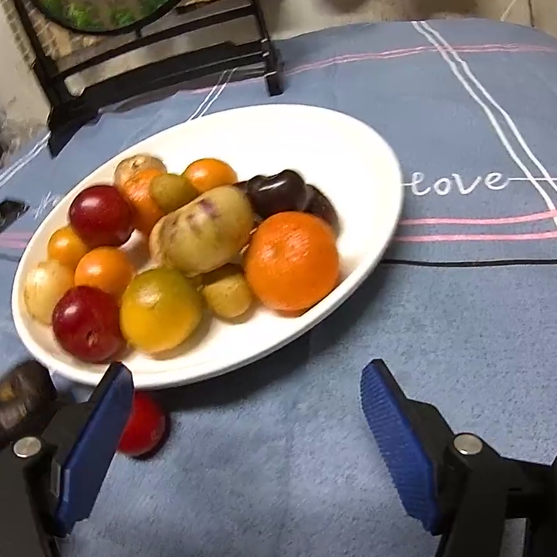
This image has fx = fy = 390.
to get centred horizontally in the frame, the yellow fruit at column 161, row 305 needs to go right.
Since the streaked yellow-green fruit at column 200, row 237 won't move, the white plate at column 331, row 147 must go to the left in the image to meet it.
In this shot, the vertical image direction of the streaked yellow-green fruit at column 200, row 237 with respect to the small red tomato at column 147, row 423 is up.
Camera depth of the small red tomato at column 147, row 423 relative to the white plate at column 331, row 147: closer.
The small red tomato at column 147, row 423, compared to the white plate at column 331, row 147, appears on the left side in the image.
